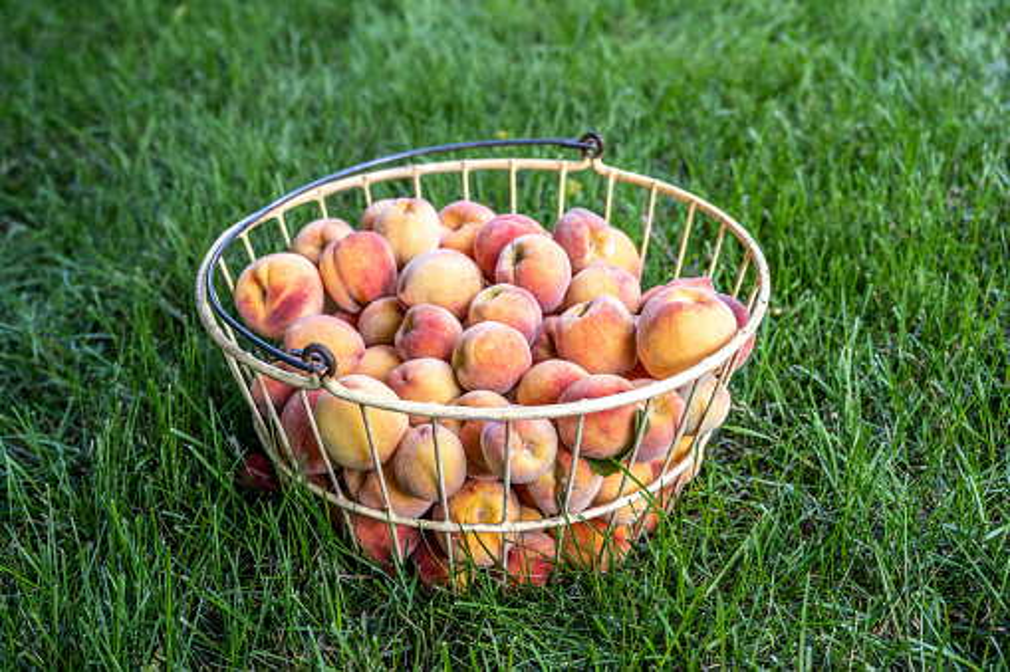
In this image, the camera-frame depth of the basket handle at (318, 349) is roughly 0.784 metres.
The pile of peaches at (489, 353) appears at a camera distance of 0.881 metres.
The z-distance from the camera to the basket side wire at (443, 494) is 0.841 metres.
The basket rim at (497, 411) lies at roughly 0.788 metres from the camera.
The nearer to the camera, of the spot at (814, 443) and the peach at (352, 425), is the peach at (352, 425).
